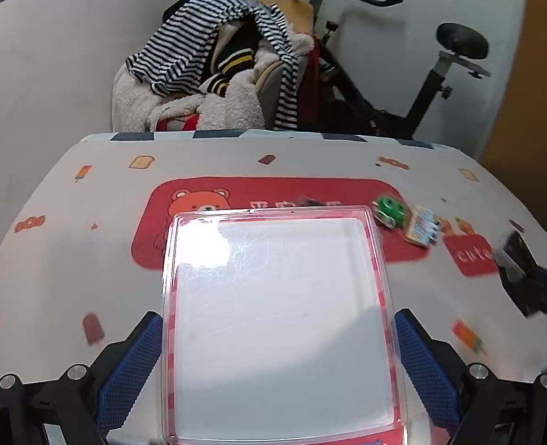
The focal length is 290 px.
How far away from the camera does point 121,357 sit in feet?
0.24

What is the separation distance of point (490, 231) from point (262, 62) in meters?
0.63

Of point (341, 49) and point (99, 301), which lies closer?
point (99, 301)

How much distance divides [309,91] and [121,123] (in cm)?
64.9

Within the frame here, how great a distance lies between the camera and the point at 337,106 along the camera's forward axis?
1.10 metres

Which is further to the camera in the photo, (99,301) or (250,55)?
(250,55)

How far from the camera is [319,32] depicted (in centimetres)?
100.0

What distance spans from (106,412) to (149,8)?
1194 mm

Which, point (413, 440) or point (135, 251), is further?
point (135, 251)

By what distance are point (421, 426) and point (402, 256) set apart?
200mm

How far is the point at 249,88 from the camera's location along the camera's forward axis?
64.0 cm

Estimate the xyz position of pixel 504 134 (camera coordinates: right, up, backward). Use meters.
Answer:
(0.571, 0.226, -0.513)

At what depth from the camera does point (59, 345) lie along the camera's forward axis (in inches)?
8.06

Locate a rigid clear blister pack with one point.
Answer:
(278, 326)

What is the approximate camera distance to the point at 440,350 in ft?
0.25

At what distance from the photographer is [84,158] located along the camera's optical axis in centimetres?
45.7

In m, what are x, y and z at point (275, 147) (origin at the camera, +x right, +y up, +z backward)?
(0.004, 0.137, -0.513)

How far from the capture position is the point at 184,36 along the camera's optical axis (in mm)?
702
